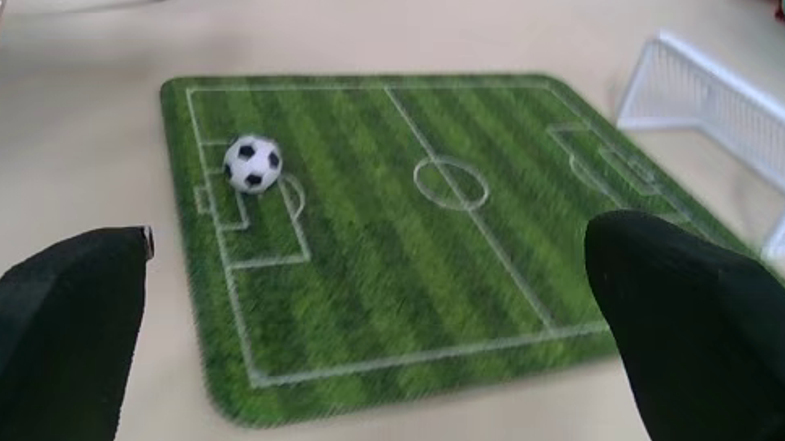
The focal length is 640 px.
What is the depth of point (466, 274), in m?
0.240
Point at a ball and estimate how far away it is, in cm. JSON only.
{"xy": [255, 161], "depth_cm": 25.1}
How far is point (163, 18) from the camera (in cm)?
38.5
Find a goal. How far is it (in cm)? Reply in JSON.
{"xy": [745, 154], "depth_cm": 34.5}
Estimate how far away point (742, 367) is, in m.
0.066
